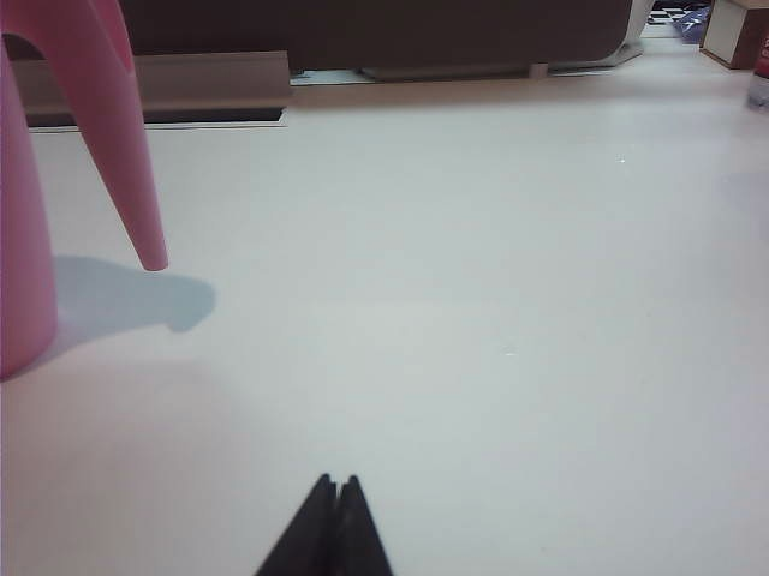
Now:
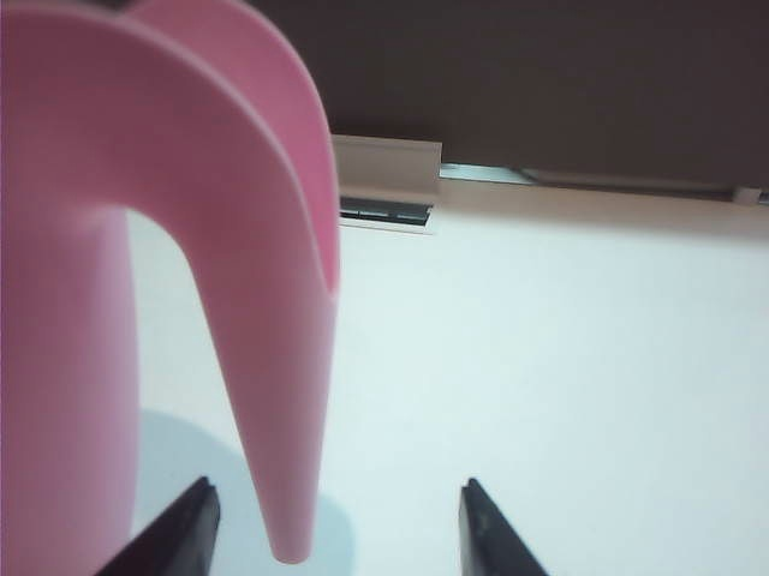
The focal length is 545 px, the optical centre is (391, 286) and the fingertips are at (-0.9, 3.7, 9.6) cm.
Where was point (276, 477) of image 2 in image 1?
[125, 184]
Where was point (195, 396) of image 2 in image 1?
[95, 238]
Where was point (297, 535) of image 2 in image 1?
[151, 244]
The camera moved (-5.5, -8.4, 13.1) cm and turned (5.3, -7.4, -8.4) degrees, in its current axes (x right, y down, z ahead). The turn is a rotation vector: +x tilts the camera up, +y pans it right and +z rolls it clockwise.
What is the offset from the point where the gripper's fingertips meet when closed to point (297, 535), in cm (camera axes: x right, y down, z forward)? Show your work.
Same point in image 1: (151, 244)
Lens distortion: small
Corrected for the turn = (151, 244) rotated by (-5.3, 7.4, 8.4) degrees = (236, 267)
Shift in y = 267 − 535 = -268 px
Pixels from centre = 267 − 286 = -19 px
Depth = (focal length × move down − pixels from centre × move ahead) / shift = (545 × (-8.4) − (-19) × 13.1) / (-268) = (-4578 − (-248.9)) / (-268) = -4329.1 / (-268) = 16.2 cm
Right of the camera = (x − centre x) × depth / focal length = (297 − 391) × 16.2 / 545 = -2.8 cm
Down from the camera = (y − centre y) × depth / focal length = (535 − 286) × 16.2 / 545 = 7.4 cm
Offset = (right, down, depth) − fingertips = (-2.8, 7.4, 16.2) − (-0.9, 3.7, 9.6) = (-1.9, 3.7, 6.6) cm
Is that point where the fingertips would close? no
